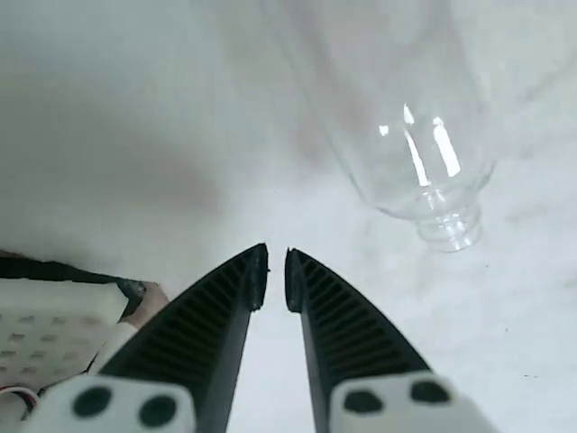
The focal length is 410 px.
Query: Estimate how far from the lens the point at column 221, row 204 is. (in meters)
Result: The point at column 221, row 204 sits about 0.174 meters away.
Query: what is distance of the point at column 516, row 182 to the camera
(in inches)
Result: About 6.9 inches from the camera.
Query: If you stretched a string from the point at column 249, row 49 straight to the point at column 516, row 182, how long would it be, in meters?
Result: Close to 0.123 meters.
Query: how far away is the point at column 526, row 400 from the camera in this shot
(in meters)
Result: The depth is 0.243 meters.
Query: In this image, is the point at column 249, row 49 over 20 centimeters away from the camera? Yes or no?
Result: no
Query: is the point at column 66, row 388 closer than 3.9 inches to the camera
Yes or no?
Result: yes
